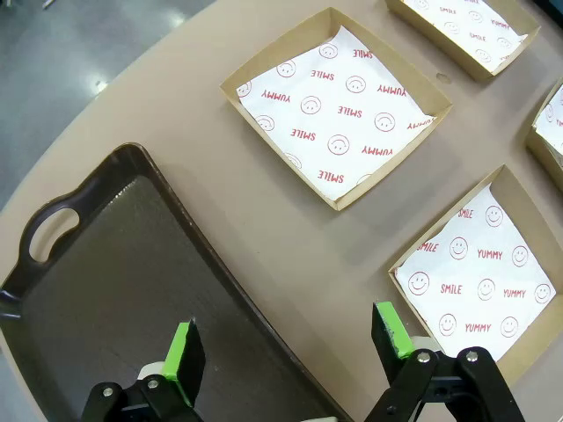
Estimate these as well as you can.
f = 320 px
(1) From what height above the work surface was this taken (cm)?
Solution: 24.7cm
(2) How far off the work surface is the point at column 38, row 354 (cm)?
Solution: 0.0cm
